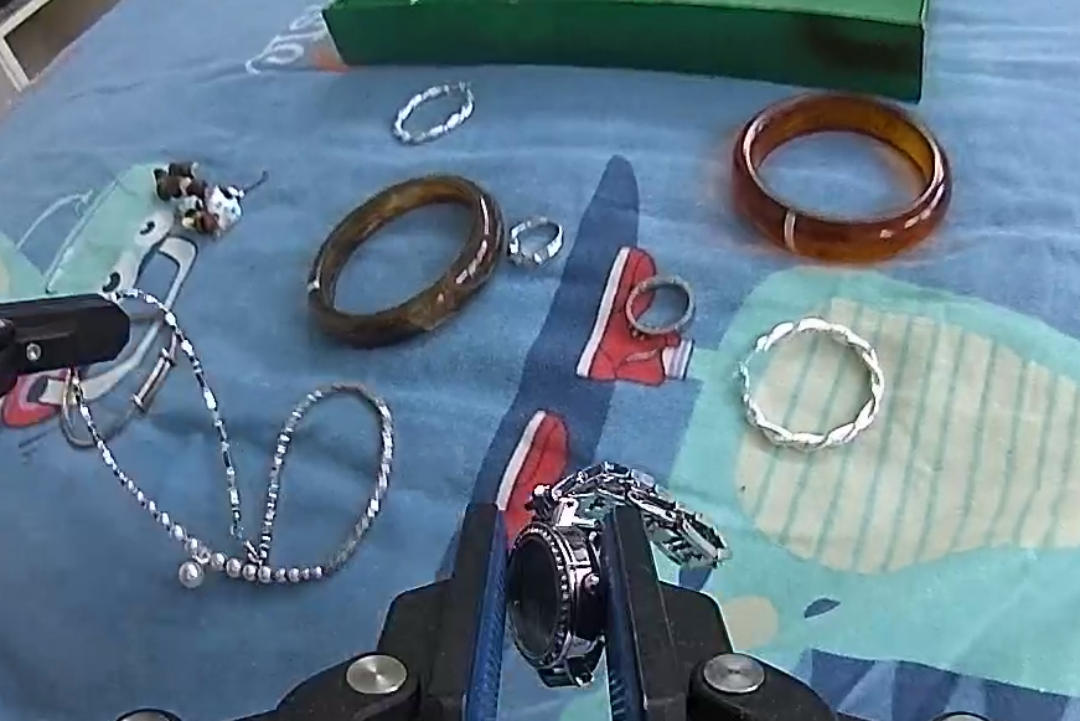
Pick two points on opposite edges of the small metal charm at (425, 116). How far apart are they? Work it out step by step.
Physical size ≈ 4.0 cm
Edges: (394, 132), (472, 93)
Apparent size = √((472 − 394)² + (132 − 93)²) = 87 px
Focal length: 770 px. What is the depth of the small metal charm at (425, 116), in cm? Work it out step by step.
Depth = focal length × physical size ÷ apparent size = 770 × 4.0 ÷ 87 = 35.4 cm
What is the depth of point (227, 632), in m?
0.198
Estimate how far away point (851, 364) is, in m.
0.201
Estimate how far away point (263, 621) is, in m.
0.198
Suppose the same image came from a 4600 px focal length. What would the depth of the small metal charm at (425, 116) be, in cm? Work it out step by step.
Depth = focal length × physical size ÷ apparent size = 4600 × 4.0 ÷ 87 = 211.5 cm
